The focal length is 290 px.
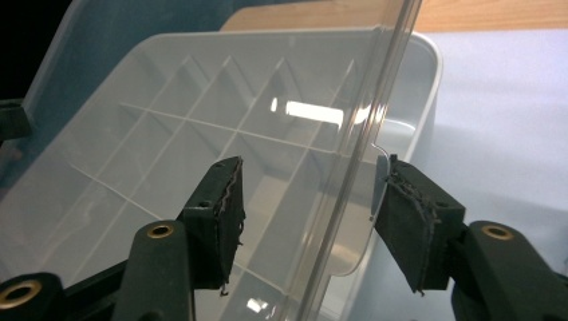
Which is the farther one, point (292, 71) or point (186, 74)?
point (186, 74)

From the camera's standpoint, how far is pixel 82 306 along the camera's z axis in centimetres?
6.2

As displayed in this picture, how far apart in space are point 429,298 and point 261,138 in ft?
0.46

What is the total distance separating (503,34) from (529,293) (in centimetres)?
26.0

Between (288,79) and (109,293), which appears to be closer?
(109,293)

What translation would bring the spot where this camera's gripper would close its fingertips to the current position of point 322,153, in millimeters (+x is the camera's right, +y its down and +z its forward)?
(15, -11, 64)

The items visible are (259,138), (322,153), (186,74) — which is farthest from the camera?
(186,74)

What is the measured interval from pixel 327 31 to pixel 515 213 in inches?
6.34

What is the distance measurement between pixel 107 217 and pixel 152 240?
200 millimetres

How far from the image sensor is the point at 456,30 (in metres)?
0.28

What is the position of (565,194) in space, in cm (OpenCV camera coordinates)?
(15.7, 1.9, 16.1)

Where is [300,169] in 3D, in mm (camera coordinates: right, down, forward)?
(11, 5, 176)

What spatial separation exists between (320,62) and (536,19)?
0.644 feet

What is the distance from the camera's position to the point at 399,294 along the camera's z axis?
0.551ft

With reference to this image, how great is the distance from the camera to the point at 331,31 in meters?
0.20

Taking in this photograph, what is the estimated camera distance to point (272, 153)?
8.37 inches

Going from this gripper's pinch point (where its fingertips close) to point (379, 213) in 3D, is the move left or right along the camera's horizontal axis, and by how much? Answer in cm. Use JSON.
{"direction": "right", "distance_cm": 2.3}

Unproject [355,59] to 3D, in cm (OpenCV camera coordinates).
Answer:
(5.0, -7.0, 20.0)

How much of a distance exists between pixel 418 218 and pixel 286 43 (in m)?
0.19

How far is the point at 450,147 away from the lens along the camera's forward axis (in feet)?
0.66

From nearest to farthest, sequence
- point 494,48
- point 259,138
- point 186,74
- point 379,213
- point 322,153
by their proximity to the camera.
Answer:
1. point 379,213
2. point 322,153
3. point 259,138
4. point 494,48
5. point 186,74

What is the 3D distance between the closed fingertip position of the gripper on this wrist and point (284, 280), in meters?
0.07

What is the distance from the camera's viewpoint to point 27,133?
0.772 ft

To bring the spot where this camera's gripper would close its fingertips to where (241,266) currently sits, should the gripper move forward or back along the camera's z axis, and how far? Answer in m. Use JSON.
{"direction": "forward", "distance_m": 0.043}

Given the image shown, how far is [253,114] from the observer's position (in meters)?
0.22

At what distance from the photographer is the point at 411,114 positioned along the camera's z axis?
211 millimetres

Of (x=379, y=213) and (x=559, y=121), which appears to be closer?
(x=379, y=213)
